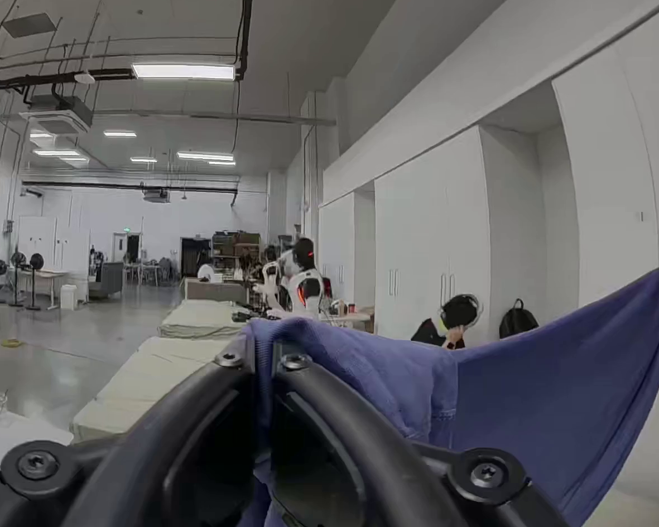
Compared with the surface at [352, 305], is the surface at [153, 171] farther from the camera?
yes
Hey, which is nearer the camera, the surface at [438, 17] or the surface at [508, 146]?
the surface at [508, 146]
What's the range from the camera to the surface at [189, 279]?
5.54 m
what is distance of the surface at [87, 331] to the camera
3.99 m
Find the depth of the surface at [64, 229].
5.21 m
